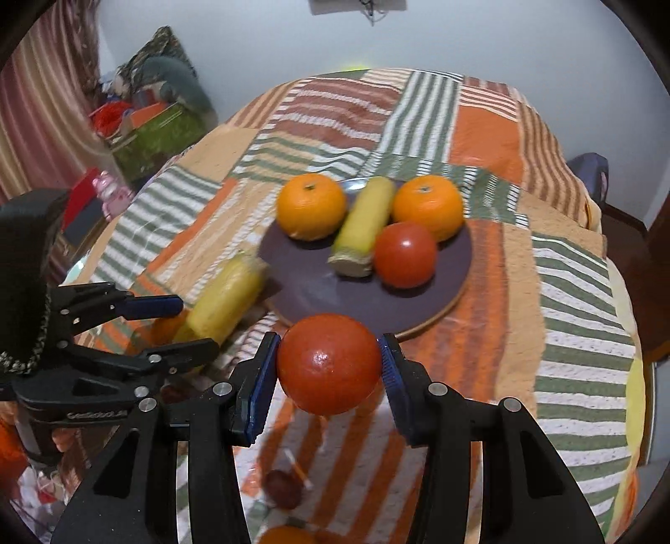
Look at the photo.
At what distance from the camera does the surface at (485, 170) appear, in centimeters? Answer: 27.2 centimeters, roughly.
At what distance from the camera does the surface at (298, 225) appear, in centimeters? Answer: 22.4 centimeters, roughly.
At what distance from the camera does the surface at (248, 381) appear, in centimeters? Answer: 8.2 centimeters, roughly.
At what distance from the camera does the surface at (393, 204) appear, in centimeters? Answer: 21.3 centimeters, roughly.
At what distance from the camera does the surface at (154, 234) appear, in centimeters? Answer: 30.1 centimeters, roughly.
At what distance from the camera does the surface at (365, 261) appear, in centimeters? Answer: 19.1 centimeters, roughly.
